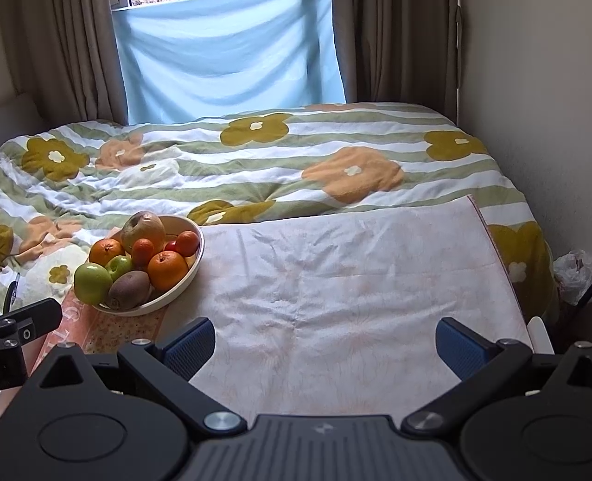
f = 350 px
Q1. So how far away from us is point (340, 43) in this picture, in millimetres? Roughly is fine. Number only.
A1. 1362

Q2. What's the length of the vector from the cloth-covered bed at (341, 287) to point (330, 193), in millimetres? Roughly is fine. Number only.
A2. 503

Q3. Find the distance between the cloth-covered bed at (341, 287) and the camera. Answer in millimetres. Roughly is fine. Number only.
A3. 430

Q4. For this image, determine the depth of point (330, 193). Answer in millimetres. Roughly is fine. Number only.
A4. 897

Q5. Is point (471, 320) or point (244, 5) the nearer one?
A5. point (471, 320)

Q6. Depth to point (334, 87), please. Answer in millimetres. Roughly is fine. Number only.
A6. 1631

